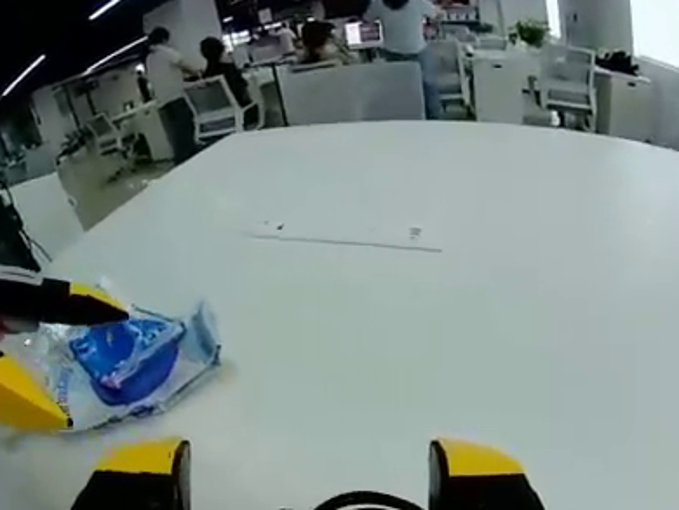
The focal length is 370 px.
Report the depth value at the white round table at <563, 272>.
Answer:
Around 14 in.
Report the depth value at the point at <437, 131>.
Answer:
Around 33 in.
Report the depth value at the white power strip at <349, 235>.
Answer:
Around 19 in.
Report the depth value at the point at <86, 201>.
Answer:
Around 138 in.
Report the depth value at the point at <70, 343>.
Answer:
Around 13 in.
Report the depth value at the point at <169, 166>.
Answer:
Around 151 in.
